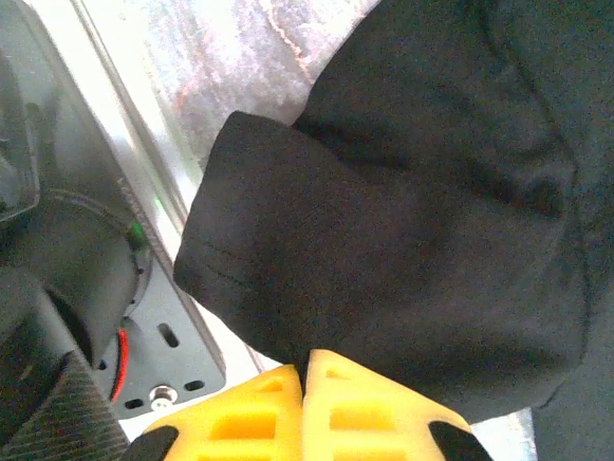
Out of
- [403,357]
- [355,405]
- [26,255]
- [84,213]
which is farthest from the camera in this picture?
[403,357]

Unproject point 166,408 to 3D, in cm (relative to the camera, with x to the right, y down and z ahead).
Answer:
(-7.7, 9.7, 22.6)

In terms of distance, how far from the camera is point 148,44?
155mm

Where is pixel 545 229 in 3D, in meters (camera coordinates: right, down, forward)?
(0.103, 0.000, 0.181)

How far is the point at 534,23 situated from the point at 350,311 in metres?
0.135

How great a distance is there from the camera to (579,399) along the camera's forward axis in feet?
0.742

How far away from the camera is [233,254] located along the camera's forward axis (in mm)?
169

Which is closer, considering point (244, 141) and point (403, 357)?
point (244, 141)

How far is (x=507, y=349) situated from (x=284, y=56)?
0.167m

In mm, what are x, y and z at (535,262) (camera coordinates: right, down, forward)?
(101, 14, 185)

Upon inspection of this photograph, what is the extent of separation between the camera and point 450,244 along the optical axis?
0.180 metres

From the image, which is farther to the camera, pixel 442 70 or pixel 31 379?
pixel 442 70

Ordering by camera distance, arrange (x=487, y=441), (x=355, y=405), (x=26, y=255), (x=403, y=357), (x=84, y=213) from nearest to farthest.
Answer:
(x=355, y=405) → (x=26, y=255) → (x=84, y=213) → (x=403, y=357) → (x=487, y=441)

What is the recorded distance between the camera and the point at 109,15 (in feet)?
0.490

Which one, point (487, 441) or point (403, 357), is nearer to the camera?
point (403, 357)

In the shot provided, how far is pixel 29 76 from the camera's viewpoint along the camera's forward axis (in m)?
0.151

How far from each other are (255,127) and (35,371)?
0.377ft

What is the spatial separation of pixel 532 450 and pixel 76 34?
1.095 ft

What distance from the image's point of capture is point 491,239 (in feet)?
0.592

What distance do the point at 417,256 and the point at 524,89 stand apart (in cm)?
8.0

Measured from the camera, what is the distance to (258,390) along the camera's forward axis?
7.6 cm

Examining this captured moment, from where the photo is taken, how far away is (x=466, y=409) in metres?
0.205

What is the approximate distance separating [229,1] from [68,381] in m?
0.135
